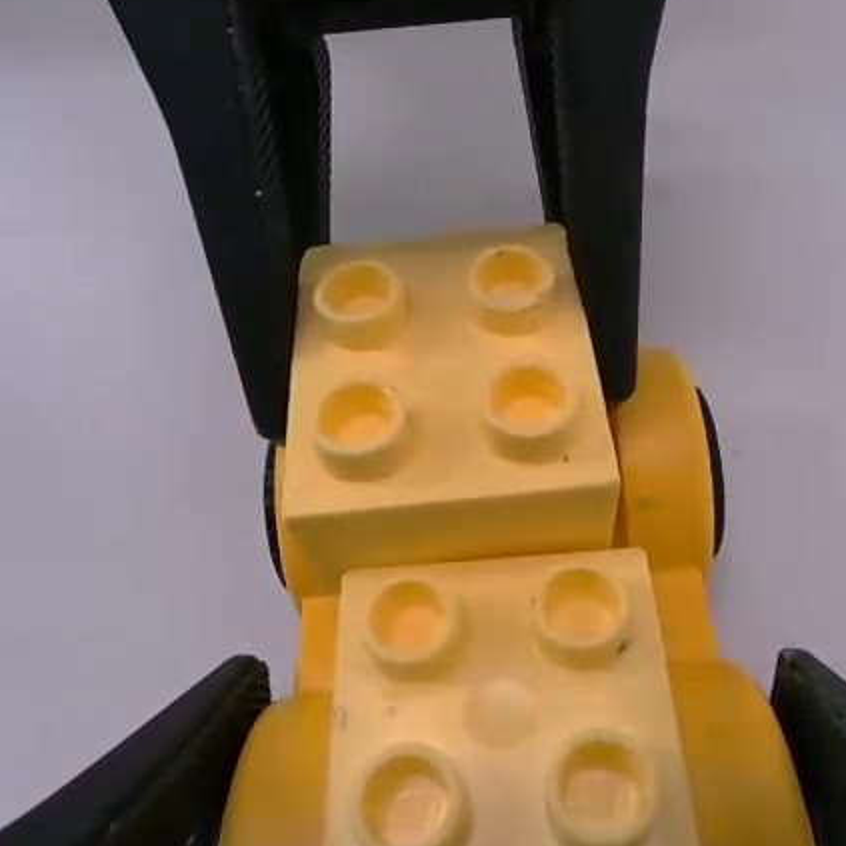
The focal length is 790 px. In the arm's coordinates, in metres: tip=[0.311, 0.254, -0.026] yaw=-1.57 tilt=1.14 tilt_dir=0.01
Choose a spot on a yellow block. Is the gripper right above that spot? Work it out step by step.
Yellow block: at (659, 431)
Going straight down, the gripper lands at: (518, 699)
Error right in the image: about 0.018 m
Error up in the image: about 0.027 m
Image right, in the arm's axes = (cos(yaw), sin(yaw)) = (cos(-1.57), sin(-1.57)) = (0.001, -1.000)
Image up, in the arm's axes = (-sin(yaw), cos(yaw)) = (1.000, 0.001)
Move = error right * image right + error up * image up = 0.018 * (0.001, -1.000) + 0.027 * (1.000, 0.001) = (0.027, -0.018) m
Goal = tip + move = (0.311, 0.254) + (0.027, -0.018) = (0.338, 0.236) m
Length of the move = sqrt(0.027^2 + (-0.018)^2) = 0.032 m
Lined up (within 0.02 m)? 0.032 >= 0.02, so no
